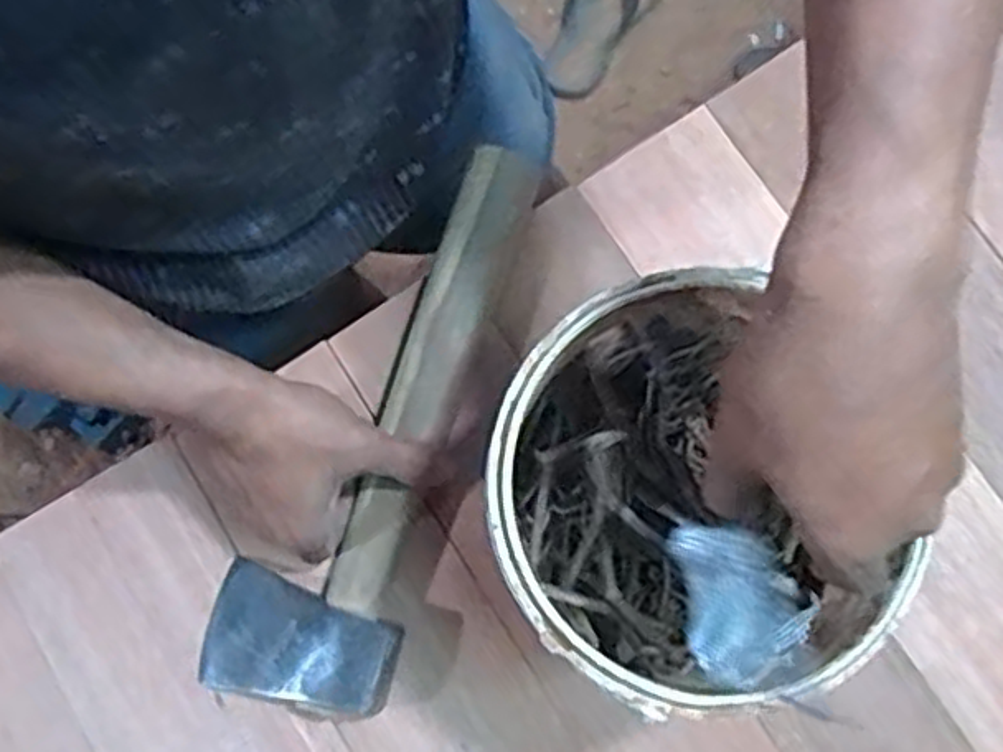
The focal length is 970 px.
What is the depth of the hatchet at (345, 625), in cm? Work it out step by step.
Edges: (481, 146), (312, 713)
Real size ≈ 35.1 cm
Size in pixels = √((481 − 312)² + (713 − 146)²) = 592 px
Distance from the camera = focal length × real size / size in pixels = 970 × 35.1 / 592 = 57.5 cm
